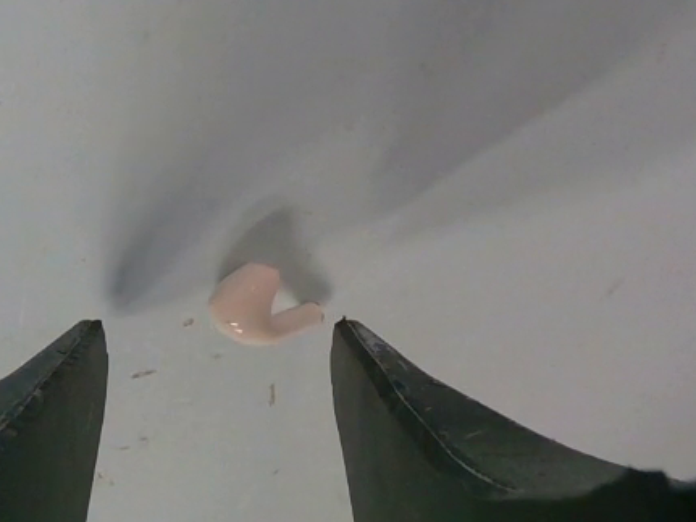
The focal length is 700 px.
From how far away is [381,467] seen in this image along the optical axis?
0.104 meters

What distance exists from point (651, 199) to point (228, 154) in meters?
0.125

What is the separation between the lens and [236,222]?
15.2 cm

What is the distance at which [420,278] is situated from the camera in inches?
7.32

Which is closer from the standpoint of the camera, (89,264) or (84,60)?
(84,60)

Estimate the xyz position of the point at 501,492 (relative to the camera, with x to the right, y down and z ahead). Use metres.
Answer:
(0.013, 0.020, 0.065)

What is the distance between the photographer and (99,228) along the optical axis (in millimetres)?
138

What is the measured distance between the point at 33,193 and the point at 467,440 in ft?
0.303

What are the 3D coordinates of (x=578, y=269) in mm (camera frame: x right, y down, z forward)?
(64, 2, 211)

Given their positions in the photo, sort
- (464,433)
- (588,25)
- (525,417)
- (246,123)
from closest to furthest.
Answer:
1. (464,433)
2. (246,123)
3. (588,25)
4. (525,417)

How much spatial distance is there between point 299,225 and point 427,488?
0.284 feet

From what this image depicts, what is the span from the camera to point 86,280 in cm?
14.3

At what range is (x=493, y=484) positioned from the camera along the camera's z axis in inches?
2.69

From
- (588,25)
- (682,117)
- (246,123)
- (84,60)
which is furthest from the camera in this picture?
(682,117)

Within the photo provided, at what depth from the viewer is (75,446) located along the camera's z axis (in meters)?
0.108

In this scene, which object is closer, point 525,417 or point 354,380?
point 354,380

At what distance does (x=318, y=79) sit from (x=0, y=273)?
0.077 metres

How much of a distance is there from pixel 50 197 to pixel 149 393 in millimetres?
59

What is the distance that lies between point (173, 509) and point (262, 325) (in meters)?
0.067

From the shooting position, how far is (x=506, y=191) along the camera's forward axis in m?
0.183

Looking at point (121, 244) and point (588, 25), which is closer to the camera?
point (121, 244)

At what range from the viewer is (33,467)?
8.4cm

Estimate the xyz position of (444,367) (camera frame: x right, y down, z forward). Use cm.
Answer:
(2.7, 3.1, 20.9)
